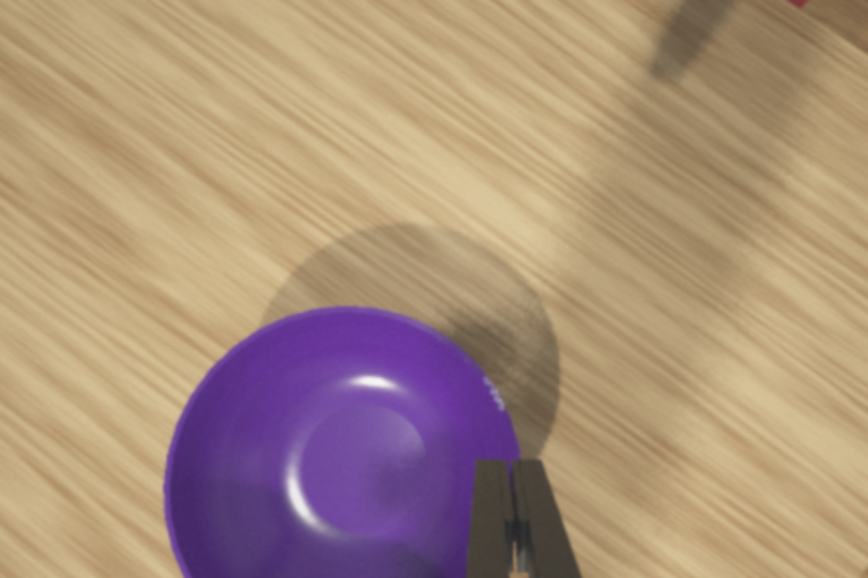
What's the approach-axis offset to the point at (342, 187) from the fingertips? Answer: 0.198 m
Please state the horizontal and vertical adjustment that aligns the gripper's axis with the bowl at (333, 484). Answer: 0.084 m to the left, 0.080 m down
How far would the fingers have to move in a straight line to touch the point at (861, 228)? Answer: 0.288 m
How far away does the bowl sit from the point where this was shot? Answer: 0.278 m
